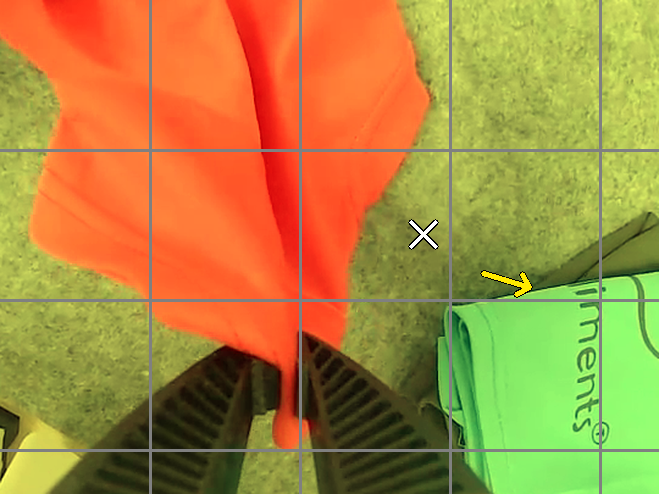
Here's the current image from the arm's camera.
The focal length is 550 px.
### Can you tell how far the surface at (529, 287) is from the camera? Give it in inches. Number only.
11.5

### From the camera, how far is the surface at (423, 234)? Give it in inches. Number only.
10.7

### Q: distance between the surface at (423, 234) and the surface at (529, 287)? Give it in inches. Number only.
2.7

